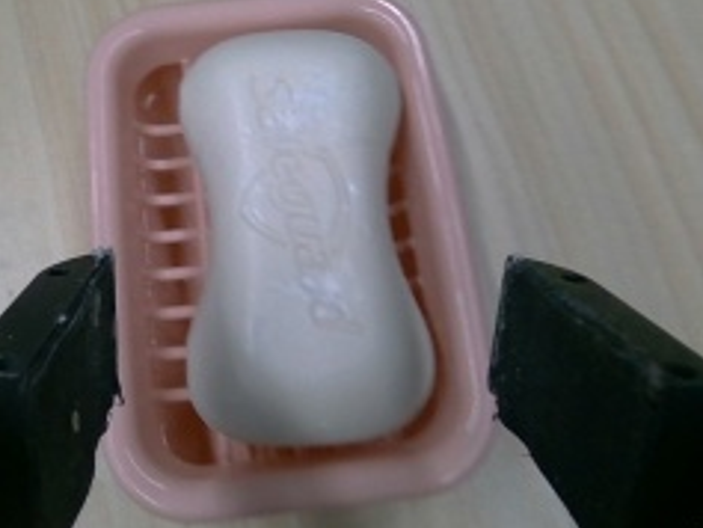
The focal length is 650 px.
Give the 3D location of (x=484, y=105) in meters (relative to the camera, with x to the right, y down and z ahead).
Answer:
(0.038, -0.047, 0.198)

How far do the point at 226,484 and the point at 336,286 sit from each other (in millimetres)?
46

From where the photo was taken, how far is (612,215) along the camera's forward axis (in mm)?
194

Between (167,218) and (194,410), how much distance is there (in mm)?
45

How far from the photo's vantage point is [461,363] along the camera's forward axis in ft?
0.476

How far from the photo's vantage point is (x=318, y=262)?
4.99 inches

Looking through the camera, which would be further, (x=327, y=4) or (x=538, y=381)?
(x=327, y=4)

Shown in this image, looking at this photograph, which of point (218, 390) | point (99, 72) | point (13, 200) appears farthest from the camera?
point (13, 200)

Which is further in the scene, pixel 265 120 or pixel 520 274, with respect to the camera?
pixel 265 120

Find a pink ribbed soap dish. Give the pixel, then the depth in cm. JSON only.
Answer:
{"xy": [134, 146], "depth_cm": 14.7}

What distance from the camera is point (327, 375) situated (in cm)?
12.5

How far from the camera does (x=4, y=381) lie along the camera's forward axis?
0.202 ft

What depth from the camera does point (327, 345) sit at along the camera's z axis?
125 millimetres

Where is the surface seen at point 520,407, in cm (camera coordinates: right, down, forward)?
(2.3, 2.0, 9.7)

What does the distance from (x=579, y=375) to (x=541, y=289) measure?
0.013 meters

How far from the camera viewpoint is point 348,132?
135 millimetres

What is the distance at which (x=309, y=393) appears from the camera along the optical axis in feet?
0.410

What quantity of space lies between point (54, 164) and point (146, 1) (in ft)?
0.198
